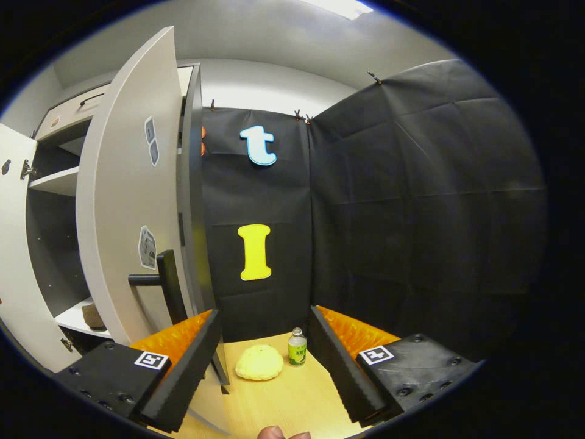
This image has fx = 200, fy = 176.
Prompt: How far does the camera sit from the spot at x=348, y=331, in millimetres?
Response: roughly 100 mm

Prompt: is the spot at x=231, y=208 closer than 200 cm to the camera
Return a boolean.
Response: true

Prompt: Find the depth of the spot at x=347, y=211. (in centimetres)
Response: roughly 93.6 cm

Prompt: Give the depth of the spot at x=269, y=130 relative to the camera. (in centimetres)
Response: roughly 108.6 cm

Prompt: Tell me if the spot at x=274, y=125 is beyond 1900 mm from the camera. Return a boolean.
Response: false

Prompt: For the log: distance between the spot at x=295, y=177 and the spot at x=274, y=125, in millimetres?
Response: roughly 412 mm

